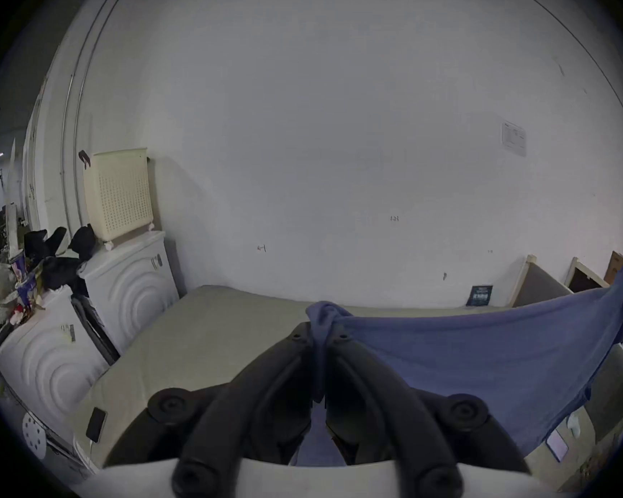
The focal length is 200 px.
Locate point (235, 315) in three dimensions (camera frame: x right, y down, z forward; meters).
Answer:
(-0.369, 0.322, 0.914)

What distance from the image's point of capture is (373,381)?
0.205 ft

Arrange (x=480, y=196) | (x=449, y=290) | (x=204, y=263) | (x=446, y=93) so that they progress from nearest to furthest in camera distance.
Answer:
(x=446, y=93), (x=480, y=196), (x=449, y=290), (x=204, y=263)

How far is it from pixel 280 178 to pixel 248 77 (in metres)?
0.547

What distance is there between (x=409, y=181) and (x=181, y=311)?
1.252 meters

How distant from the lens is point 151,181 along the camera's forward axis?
100.8 cm

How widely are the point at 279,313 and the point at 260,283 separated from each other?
0.773 feet

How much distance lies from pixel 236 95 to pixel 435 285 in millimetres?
1407

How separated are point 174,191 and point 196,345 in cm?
86.0

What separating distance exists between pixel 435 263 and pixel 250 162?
1038 millimetres

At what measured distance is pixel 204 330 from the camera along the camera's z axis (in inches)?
31.22

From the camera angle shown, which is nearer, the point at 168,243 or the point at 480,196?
the point at 480,196

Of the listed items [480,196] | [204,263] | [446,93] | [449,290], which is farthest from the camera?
[204,263]

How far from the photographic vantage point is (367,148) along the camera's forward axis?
30.57 inches

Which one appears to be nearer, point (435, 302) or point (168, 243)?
point (435, 302)

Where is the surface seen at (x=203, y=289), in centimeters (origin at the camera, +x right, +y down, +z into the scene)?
(-62.8, 24.1, 107.3)

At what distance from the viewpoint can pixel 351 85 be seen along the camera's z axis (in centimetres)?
67.9

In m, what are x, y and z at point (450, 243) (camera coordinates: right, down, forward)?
(0.684, -0.021, 0.855)

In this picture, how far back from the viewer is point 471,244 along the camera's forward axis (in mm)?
833

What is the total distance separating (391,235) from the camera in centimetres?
89.5

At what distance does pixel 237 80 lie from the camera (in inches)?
28.54

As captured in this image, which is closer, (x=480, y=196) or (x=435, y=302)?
(x=480, y=196)

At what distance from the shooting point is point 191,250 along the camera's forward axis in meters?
1.131
